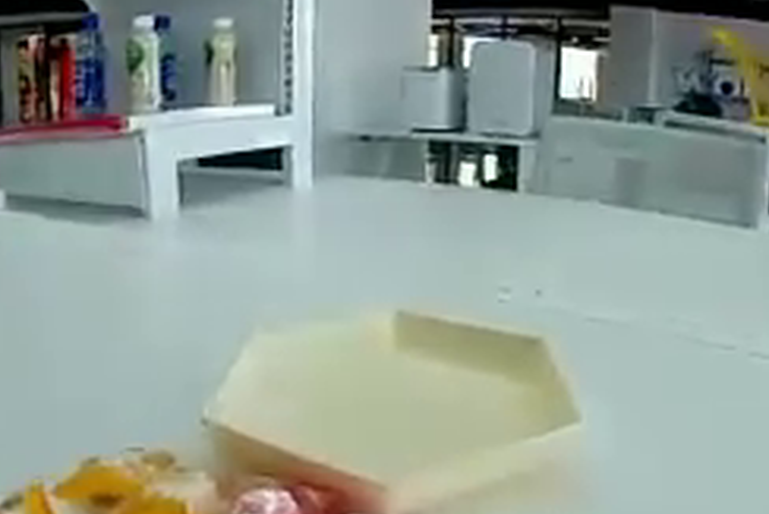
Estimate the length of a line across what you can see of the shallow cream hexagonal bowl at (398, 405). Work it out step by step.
Physical size ≈ 20.1 cm
Opposite edges: (215, 447), (565, 381)
Size in the image = √((565 - 215)² + (447 - 381)²) = 356 px
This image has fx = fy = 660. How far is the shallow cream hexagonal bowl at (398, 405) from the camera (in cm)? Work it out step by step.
Depth = focal length · physical size / size in the image = 660 · 20.1 / 356 = 37.3 cm
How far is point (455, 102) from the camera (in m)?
2.749
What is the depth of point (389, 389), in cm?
42.6
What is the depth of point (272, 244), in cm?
81.2
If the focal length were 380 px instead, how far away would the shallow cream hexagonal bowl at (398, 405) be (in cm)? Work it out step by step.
Depth = focal length · physical size / size in the image = 380 · 20.1 / 356 = 21.5 cm
